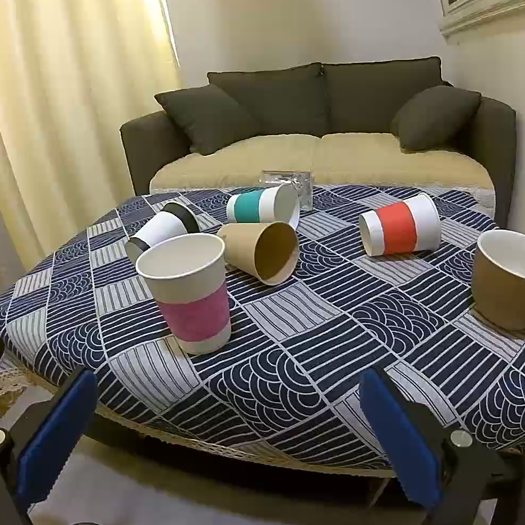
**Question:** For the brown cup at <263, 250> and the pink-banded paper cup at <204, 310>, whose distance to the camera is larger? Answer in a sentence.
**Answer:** I think the brown cup.

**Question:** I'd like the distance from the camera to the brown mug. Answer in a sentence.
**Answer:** It's roughly 20.6 centimetres from the lens.

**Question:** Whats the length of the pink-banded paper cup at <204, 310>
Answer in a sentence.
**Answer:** I make the pink-banded paper cup at <204, 310> about 10.5 centimetres.

